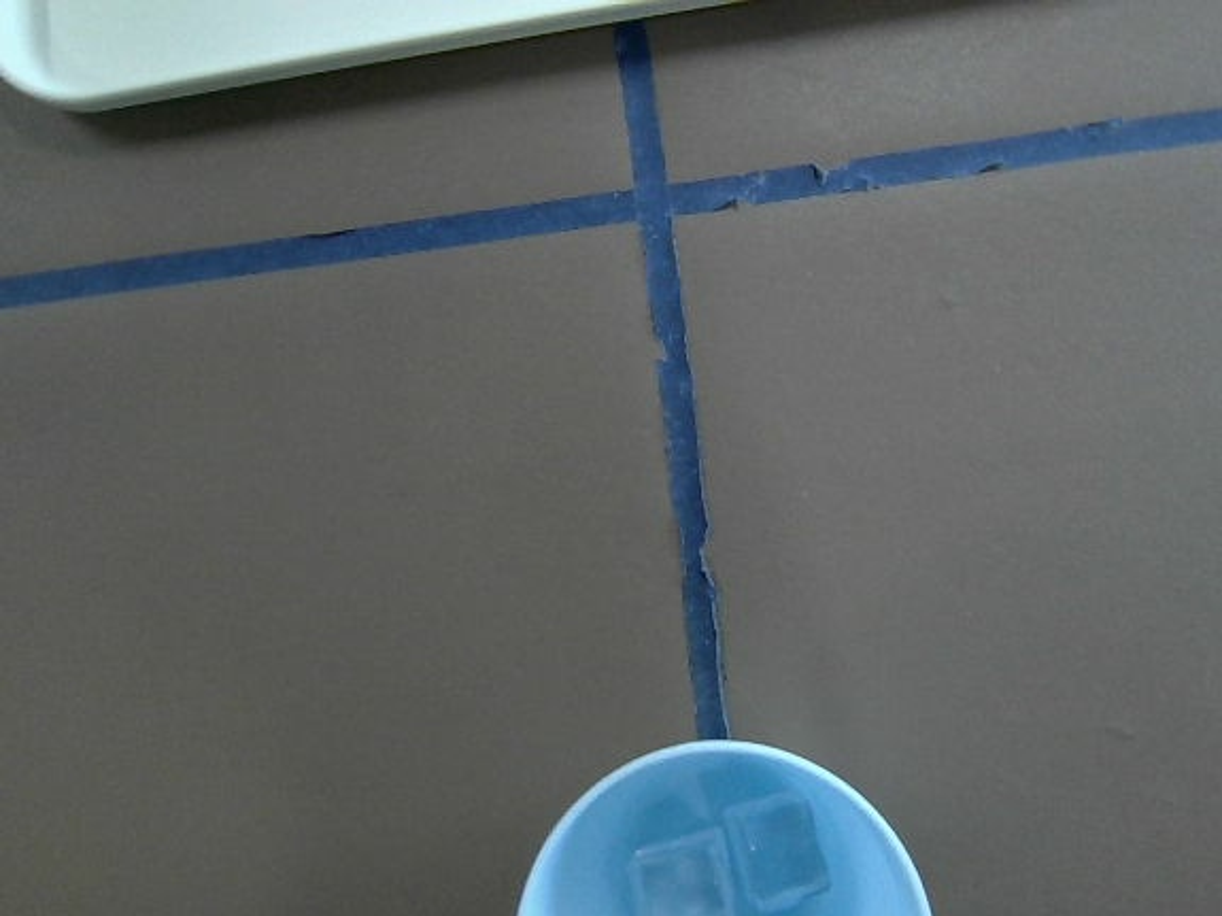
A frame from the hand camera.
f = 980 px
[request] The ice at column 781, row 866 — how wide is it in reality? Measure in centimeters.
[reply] Roughly 2.1 cm.
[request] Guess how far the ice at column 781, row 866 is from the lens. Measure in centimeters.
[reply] The ice at column 781, row 866 sits about 24.8 cm away.
